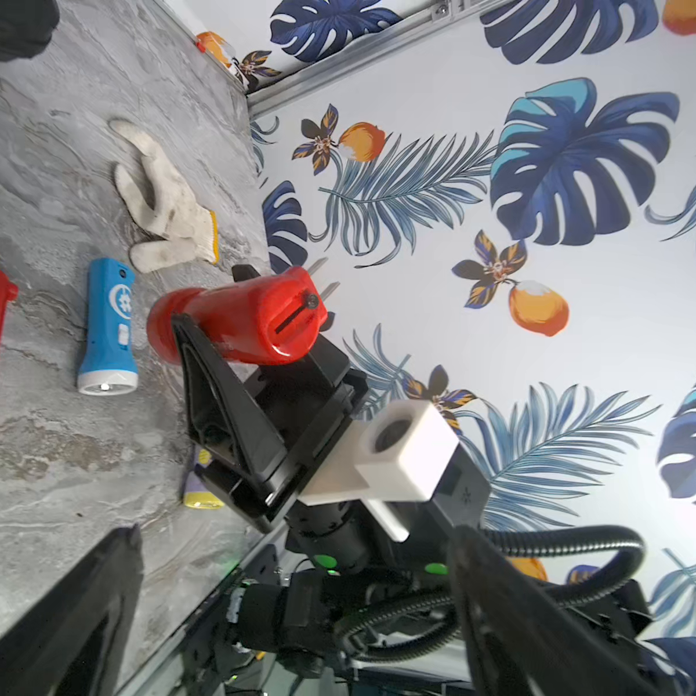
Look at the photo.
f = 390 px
Approach-axis distance from fingertips to the glove, please. [cm] Answer in JSON. -> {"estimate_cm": 40.9}
The glove is to the right of the end effector, true? Answer in JSON. -> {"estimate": false}
Say whether the blue flashlight is less than 20 cm from the pincer tips. Answer in JSON. -> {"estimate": false}
